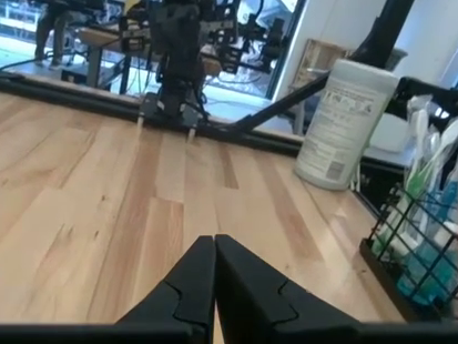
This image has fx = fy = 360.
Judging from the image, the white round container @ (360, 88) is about 21.1 cm long.
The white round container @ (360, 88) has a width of 9.5 cm.
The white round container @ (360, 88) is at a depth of 57.0 cm.
